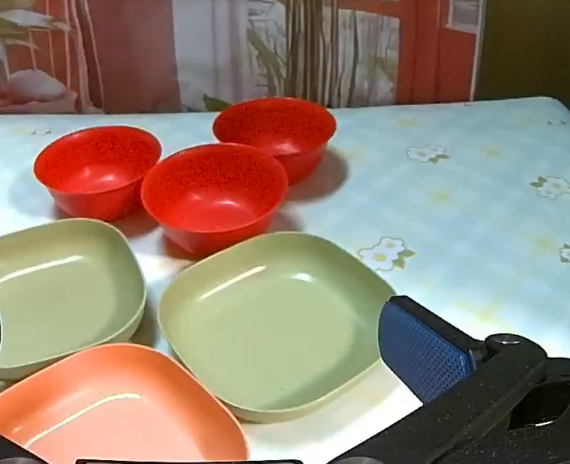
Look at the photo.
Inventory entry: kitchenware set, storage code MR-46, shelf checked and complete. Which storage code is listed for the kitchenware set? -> MR-46
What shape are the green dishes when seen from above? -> They are square with rounded corners.
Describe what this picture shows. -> Three red bowls, two green dishes and an orange dish sit on a light floral tablecloth, with part of a black and blue gripper in the foreground.
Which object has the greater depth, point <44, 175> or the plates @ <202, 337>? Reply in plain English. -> Point <44, 175>, it's more distant.
